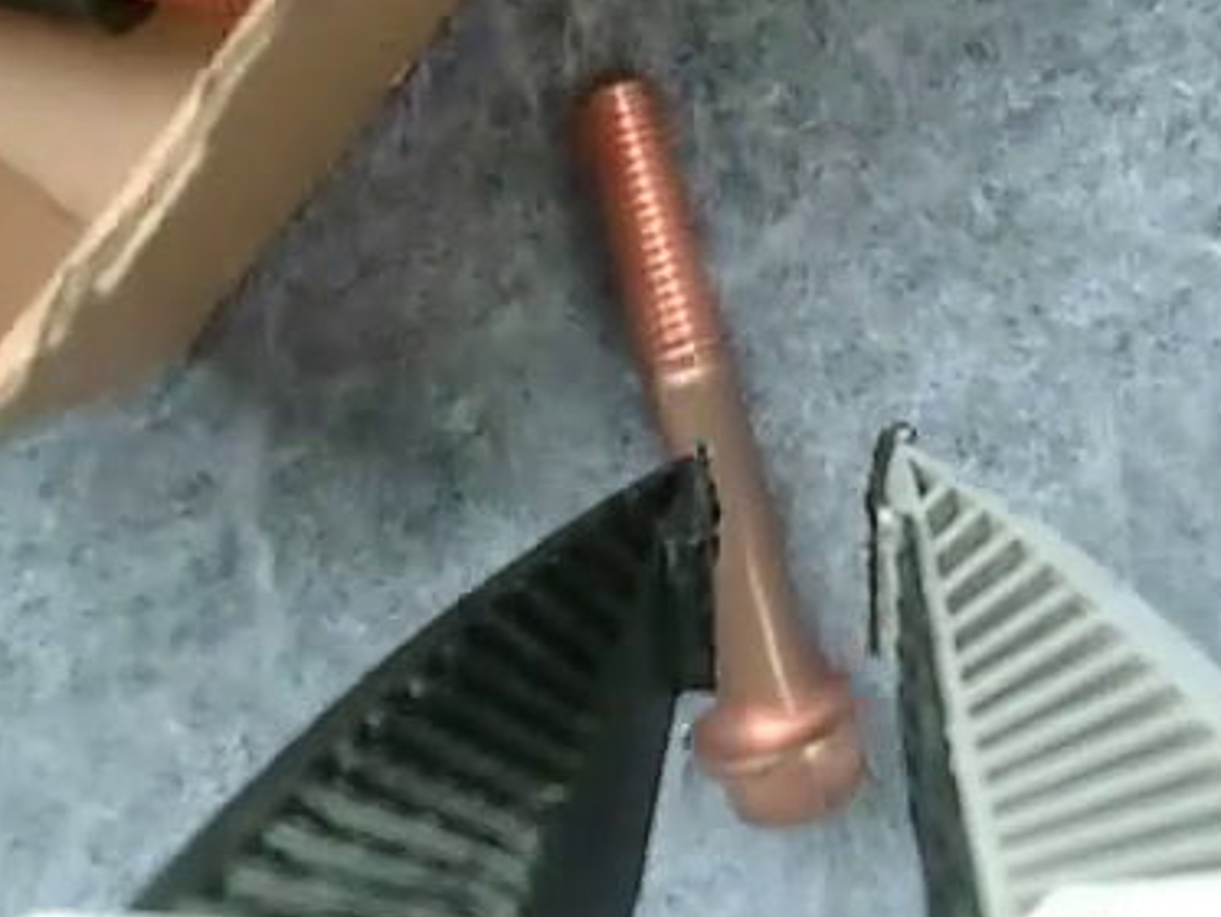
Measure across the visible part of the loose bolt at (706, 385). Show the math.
Real span ≈ 8.0 cm
Opposite edges: (646, 80), (794, 822)
Apparent span = sqrt((794 - 646)^2 + (822 - 80)^2) = 757 px
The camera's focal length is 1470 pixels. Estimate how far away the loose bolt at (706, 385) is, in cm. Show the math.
Depth = focal length * real span / apparent span = 1470 * 8.0 / 757 = 15.5 cm
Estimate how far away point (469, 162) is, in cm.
15.9
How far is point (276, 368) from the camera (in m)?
0.16
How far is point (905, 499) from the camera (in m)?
0.12
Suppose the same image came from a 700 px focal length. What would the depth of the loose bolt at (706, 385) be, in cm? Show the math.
Depth = focal length * real span / apparent span = 700 * 8.0 / 757 = 7.4 cm
